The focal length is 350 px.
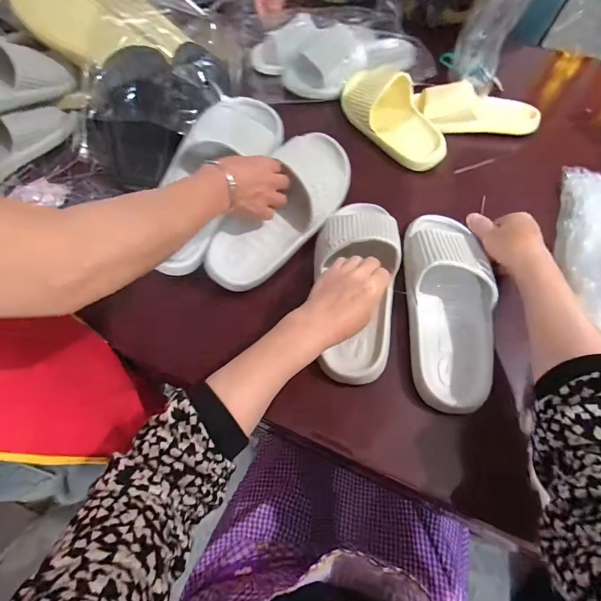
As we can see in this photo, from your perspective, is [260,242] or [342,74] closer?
[260,242]

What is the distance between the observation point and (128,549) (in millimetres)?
230

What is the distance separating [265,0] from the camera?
783 mm

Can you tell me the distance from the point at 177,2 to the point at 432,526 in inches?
40.06

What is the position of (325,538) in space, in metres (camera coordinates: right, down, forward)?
(0.037, 0.359, 0.531)

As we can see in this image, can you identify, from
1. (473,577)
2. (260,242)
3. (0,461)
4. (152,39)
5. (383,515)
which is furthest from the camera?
(473,577)

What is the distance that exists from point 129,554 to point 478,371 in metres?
0.368

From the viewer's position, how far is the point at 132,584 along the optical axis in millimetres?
217

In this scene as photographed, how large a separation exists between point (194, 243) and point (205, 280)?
51 millimetres

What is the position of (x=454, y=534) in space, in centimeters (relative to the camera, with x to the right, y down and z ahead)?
(24.3, 37.0, 55.5)

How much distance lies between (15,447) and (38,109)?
550 mm

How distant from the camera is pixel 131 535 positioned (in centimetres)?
24.2

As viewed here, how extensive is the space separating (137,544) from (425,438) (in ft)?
0.978

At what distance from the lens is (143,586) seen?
0.737ft

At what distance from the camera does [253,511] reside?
534 millimetres

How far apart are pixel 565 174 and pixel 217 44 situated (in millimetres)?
693

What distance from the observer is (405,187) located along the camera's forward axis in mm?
652

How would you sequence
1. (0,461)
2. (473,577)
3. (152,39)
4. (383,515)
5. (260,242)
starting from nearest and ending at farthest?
(0,461)
(260,242)
(383,515)
(152,39)
(473,577)

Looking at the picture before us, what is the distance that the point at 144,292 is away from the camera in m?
0.448

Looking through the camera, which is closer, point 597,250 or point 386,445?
point 386,445

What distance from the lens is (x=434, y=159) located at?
0.602m

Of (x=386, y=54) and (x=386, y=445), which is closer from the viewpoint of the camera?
(x=386, y=445)

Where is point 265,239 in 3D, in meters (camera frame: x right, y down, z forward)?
(-0.047, -0.083, 0.479)
